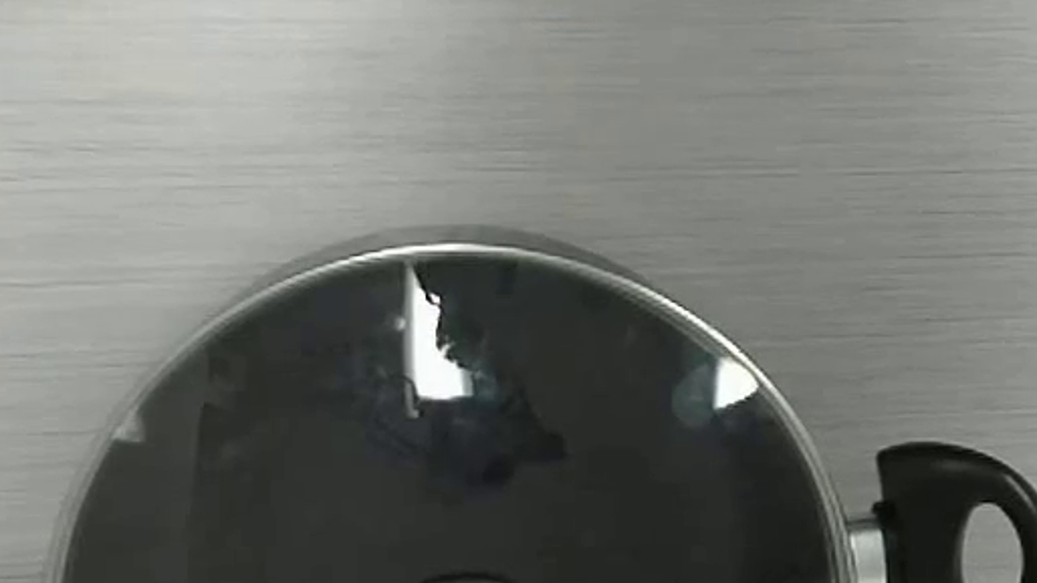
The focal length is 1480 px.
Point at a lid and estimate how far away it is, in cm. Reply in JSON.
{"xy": [454, 444], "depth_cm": 46.7}
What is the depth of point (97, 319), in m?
0.530
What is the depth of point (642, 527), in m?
0.471
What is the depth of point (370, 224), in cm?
53.6
